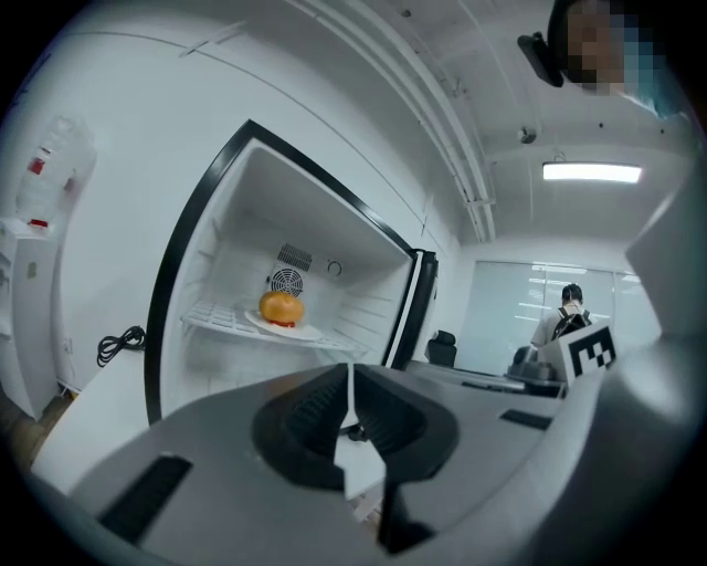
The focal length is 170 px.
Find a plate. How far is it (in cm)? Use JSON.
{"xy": [305, 333], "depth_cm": 29.7}
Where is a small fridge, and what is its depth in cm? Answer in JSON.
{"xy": [266, 221], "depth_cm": 35.5}
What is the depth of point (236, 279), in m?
0.33
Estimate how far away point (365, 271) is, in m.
0.47
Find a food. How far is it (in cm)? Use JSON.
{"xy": [283, 310], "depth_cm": 28.2}
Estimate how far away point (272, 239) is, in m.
0.37
